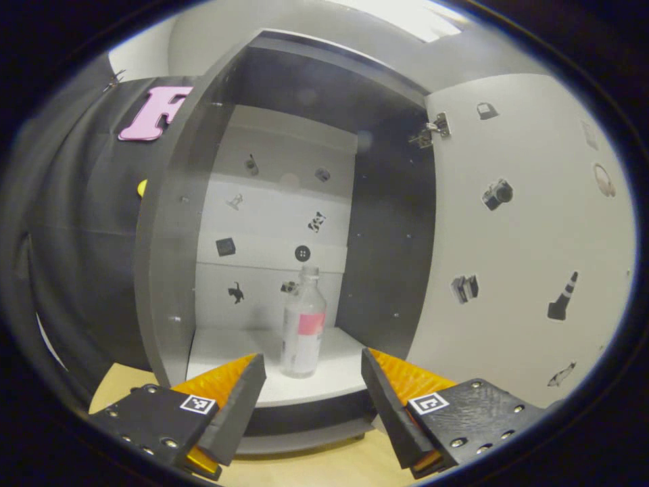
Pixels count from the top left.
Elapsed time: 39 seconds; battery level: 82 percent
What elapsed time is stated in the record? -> 39 seconds.
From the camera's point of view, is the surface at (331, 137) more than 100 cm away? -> no
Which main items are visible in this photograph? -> The photograph shows a clear bottle, a cabinet, black-and-white pictures, a pink letter, dark fabric and two gripper fingers.
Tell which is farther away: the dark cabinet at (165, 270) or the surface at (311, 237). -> the surface at (311, 237)
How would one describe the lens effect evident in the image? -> Wide-angle fisheye distortion with dark corners.
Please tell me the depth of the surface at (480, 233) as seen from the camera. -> around 23.7 cm
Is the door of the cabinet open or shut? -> It is open.
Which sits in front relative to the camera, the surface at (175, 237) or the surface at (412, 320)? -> the surface at (175, 237)
